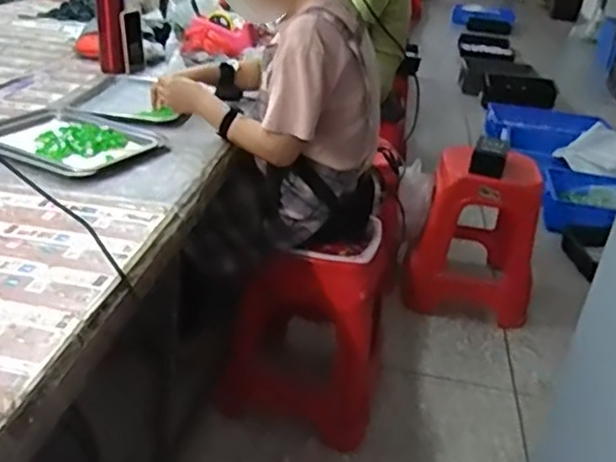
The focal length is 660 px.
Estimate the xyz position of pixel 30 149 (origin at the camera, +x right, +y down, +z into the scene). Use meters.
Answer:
(-0.541, -0.159, 1.263)

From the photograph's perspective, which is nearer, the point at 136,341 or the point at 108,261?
the point at 108,261

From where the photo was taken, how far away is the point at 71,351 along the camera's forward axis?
0.754 meters

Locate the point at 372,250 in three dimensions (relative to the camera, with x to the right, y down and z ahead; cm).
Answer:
(14.5, 4.4, 150.3)

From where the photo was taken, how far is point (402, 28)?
2407 millimetres

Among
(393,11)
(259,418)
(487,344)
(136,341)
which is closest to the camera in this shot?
(136,341)

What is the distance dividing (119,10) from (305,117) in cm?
76.6

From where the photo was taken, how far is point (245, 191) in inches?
55.47

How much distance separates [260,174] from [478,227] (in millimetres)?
1342

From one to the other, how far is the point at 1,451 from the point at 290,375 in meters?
1.045

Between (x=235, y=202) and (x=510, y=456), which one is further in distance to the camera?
(x=510, y=456)

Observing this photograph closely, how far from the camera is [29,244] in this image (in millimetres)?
944

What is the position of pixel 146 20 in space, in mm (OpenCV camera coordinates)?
(-514, -671, 2081)

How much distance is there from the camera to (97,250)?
931 millimetres

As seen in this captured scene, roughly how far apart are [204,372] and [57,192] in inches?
21.64

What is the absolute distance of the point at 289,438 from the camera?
155.1 centimetres

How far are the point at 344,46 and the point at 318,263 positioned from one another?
468 millimetres

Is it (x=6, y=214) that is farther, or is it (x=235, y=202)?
(x=235, y=202)

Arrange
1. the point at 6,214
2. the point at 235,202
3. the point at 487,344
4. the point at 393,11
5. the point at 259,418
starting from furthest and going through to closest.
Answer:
1. the point at 393,11
2. the point at 487,344
3. the point at 259,418
4. the point at 235,202
5. the point at 6,214

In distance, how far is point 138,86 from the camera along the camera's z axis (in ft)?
5.550

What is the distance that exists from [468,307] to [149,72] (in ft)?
3.887

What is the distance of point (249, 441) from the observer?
152.7 cm

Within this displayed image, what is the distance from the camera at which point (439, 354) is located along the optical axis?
1.937 metres
